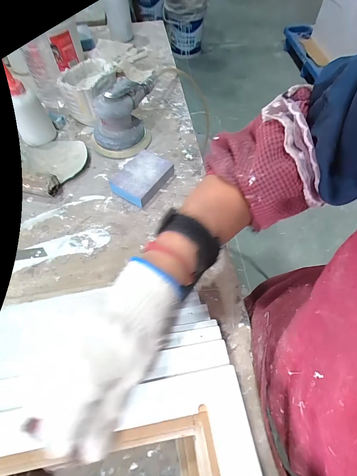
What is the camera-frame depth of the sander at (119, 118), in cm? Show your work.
Opposite edges: (121, 76), (121, 159)
Actual size parallel to the image plane ≈ 16.5 cm
Size in the image = 159 − 76 = 83 px
Focal length ≈ 270 px
Distance from the camera = focal length × actual size ÷ size in the image = 270 × 16.5 ÷ 83 = 53.7 cm
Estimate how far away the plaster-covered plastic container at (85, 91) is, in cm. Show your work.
Opposite edges: (103, 58), (74, 119)
Actual size parallel to the image plane ≈ 14.2 cm
Size in the image = √((103 − 74)² + (119 − 58)²) = 68 px
Distance from the camera = focal length × actual size ÷ size in the image = 270 × 14.2 ÷ 68 = 56.4 cm
